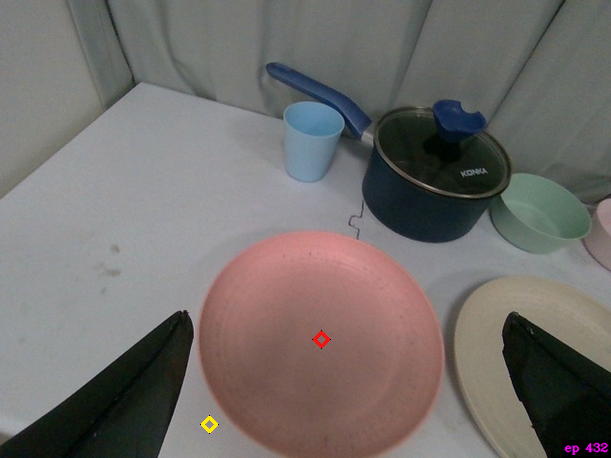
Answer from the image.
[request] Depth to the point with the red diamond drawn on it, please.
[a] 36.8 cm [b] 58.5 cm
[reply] a
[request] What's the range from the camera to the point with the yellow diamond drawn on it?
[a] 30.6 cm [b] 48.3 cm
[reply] a
